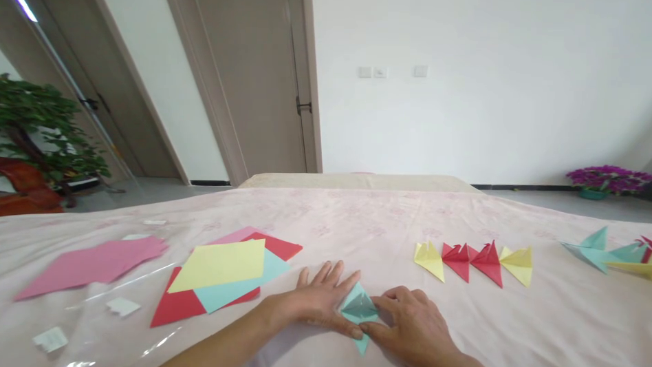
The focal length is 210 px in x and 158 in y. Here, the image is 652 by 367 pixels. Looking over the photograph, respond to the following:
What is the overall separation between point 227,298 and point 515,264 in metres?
0.558

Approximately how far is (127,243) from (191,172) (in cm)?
190.0

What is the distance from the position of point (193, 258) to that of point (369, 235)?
399 mm

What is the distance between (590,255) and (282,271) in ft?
2.171

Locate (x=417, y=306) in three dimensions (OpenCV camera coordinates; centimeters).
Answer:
(12.7, 22.8, 26.5)

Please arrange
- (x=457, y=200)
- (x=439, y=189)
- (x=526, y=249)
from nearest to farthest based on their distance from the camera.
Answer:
(x=526, y=249), (x=457, y=200), (x=439, y=189)

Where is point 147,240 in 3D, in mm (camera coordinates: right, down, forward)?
(-425, 185, 557)

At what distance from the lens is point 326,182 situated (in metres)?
0.956

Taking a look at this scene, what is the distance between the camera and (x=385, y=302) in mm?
287

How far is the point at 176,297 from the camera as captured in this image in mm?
373

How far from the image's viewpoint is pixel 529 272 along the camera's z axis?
358 millimetres

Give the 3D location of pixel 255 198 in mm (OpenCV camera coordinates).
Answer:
(-244, 76, 797)

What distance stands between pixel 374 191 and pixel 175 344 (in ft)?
2.357

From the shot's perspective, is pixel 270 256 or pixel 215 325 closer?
pixel 215 325

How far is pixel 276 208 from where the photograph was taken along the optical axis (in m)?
0.708

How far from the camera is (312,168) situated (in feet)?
7.687

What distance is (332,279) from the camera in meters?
0.371

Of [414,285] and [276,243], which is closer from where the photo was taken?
[414,285]

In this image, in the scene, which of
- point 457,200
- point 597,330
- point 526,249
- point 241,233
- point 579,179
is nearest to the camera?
point 597,330

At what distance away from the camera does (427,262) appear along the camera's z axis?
40.6cm

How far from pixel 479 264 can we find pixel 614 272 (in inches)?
11.11

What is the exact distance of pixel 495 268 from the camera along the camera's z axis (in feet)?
1.232
